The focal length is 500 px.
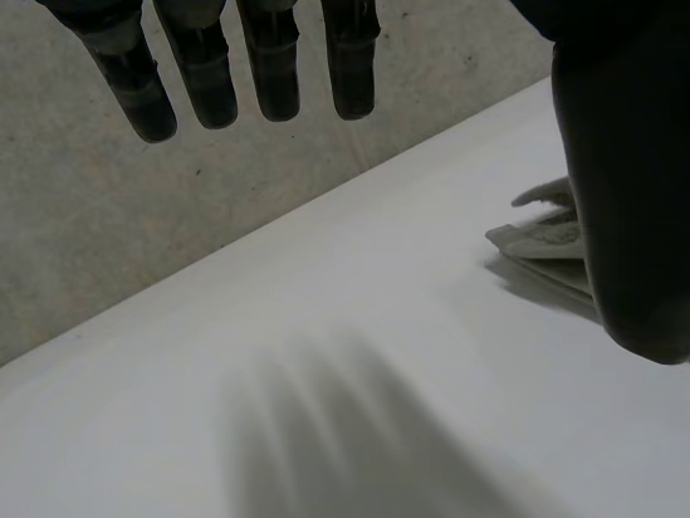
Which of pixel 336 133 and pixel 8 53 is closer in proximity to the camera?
pixel 8 53

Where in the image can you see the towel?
(544, 231)

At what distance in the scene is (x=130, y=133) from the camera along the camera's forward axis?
59.6 centimetres

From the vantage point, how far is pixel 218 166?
638mm

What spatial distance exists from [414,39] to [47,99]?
1.522 feet

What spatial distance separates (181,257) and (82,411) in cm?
27.8

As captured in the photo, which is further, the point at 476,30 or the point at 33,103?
the point at 476,30

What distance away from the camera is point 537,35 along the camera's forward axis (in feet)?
2.461

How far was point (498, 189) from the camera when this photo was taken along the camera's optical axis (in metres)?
0.460

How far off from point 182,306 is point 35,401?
154 millimetres

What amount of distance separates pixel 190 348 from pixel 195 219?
26.5cm

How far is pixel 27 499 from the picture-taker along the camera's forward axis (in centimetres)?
31.8

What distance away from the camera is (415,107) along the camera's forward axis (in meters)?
0.710

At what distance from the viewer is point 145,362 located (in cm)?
43.1

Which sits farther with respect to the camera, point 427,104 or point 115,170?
point 427,104

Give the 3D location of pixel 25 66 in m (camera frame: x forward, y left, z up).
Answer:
(0.547, 0.346, 0.209)

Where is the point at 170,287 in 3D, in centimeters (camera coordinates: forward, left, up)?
(60.0, 21.0, -3.4)

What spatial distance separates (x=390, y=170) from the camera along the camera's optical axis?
0.662m
